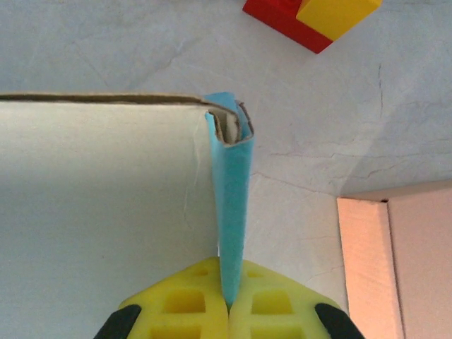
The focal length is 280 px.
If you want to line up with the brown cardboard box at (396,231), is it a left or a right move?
right

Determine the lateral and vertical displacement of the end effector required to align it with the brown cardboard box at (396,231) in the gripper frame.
right: 10.0 cm, down: 3.1 cm

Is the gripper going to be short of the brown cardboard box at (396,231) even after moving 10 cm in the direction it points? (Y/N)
N

